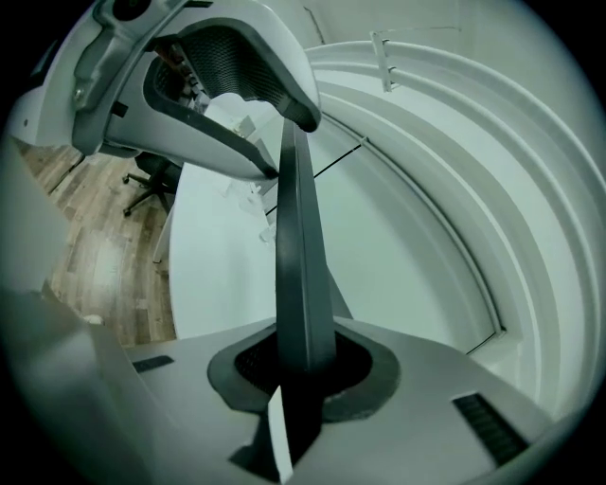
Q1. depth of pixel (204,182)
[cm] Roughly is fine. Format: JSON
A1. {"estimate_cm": 65}

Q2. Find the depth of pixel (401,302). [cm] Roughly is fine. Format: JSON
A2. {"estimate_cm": 74}

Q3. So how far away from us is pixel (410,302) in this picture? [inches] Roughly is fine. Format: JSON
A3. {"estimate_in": 28}

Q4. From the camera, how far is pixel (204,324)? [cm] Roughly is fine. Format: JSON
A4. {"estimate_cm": 34}

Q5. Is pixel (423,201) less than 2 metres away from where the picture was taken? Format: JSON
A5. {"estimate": true}

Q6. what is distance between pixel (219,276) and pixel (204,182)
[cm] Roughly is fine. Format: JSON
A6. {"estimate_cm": 54}

